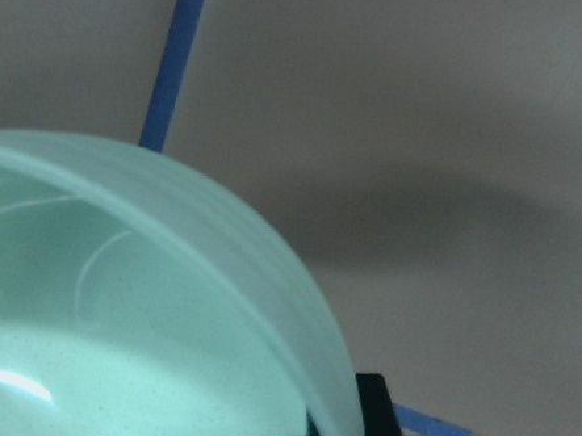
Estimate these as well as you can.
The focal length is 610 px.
Question: Point to a green bowl.
Answer: 72,336

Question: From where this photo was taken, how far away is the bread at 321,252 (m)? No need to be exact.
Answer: not in frame

